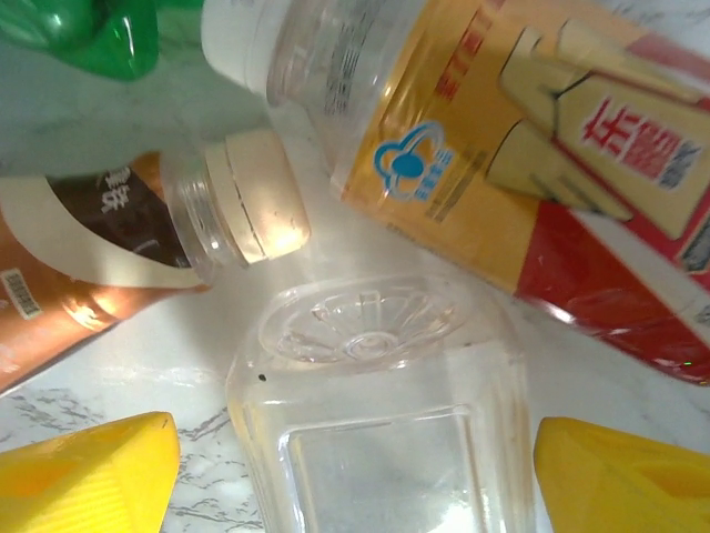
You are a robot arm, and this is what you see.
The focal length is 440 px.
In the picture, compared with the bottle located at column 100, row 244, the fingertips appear lower.
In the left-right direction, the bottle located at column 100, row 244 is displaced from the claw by 56 mm left.
